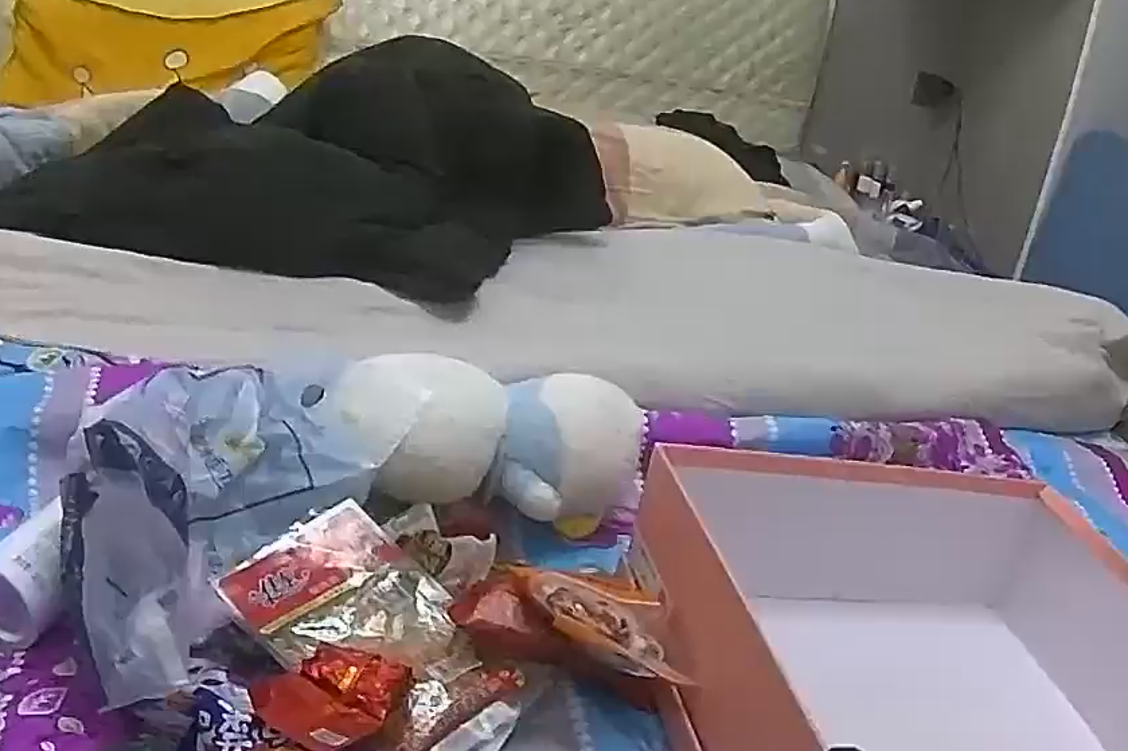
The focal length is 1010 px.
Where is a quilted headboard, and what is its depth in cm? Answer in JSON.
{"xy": [619, 15], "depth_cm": 193.9}
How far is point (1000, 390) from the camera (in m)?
1.035
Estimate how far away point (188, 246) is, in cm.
90.8
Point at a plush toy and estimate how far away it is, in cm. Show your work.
Position in the image: (573, 433)
Edges: (559, 529), (580, 374)
Span in the image = √((580 − 559)² + (529 − 374)²) = 156 px
Actual span ≈ 11.3 cm
Depth = focal length × actual span / span in the image = 1010 × 11.3 / 156 = 73.2 cm
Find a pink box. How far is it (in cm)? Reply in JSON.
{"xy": [955, 628], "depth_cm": 71.7}
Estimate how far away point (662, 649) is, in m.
0.564
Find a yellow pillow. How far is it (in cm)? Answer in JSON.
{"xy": [81, 34], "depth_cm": 161.4}
